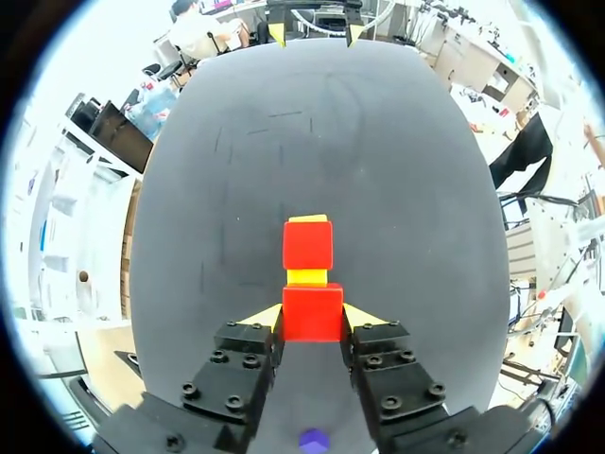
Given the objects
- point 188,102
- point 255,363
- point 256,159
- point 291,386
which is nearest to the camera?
point 255,363

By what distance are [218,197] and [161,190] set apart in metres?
0.137

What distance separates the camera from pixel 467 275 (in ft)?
0.721

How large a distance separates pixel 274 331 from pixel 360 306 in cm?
16.3

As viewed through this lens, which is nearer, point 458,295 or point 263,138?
point 458,295

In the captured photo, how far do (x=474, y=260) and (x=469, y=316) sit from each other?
8.4 cm

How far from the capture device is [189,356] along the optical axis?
21.2 centimetres

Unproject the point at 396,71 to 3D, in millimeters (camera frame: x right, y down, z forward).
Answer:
(199, -377, 322)

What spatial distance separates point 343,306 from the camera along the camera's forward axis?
10.4 centimetres

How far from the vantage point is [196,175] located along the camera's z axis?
278 millimetres

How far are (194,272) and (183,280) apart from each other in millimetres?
23

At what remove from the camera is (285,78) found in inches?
12.78

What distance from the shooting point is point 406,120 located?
11.21 inches

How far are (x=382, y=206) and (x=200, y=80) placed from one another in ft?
1.798

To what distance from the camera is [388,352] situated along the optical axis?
0.224 ft

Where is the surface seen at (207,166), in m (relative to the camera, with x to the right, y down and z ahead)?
(-0.170, -0.105, 0.281)

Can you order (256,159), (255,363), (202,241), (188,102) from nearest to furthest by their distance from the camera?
(255,363), (202,241), (256,159), (188,102)

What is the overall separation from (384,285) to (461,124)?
0.372 m

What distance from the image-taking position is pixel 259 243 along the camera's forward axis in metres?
0.247

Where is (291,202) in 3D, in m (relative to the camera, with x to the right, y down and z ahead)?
(-0.026, -0.037, 0.258)

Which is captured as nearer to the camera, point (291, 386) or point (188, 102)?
point (291, 386)

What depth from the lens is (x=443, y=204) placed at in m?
0.246
